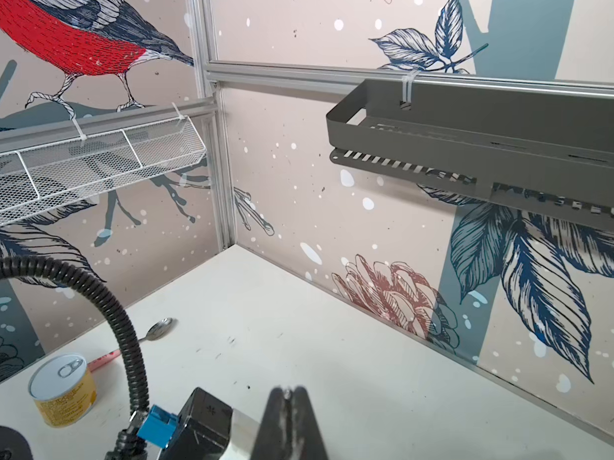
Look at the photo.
Between the surface at <441, 155> and the surface at <557, 345>, the one that comes first in depth is the surface at <441, 155>.
The z-distance from the camera to the surface at <236, 67> is 657 millimetres.
Of the surface at <530, 383> and the surface at <511, 67>, the one in front from the camera's view is the surface at <511, 67>.
The range from the camera to the surface at <560, 32> is 401 millimetres.
The surface at <73, 232> is at a depth of 618 millimetres.
As the crow flies, the surface at <511, 67> to the surface at <560, 32> is 55 millimetres.
